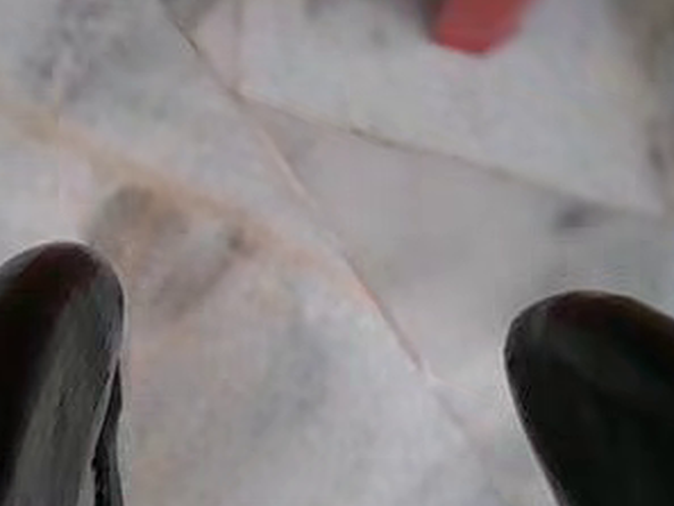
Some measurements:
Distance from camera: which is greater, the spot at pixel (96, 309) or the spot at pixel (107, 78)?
The spot at pixel (107, 78).
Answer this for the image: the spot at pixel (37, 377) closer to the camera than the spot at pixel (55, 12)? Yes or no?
Yes.
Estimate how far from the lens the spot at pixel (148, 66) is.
625 millimetres.
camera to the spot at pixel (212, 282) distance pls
626 millimetres.
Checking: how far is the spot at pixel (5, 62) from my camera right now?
607 millimetres.
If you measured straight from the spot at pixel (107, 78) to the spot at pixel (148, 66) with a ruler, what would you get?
29 millimetres.
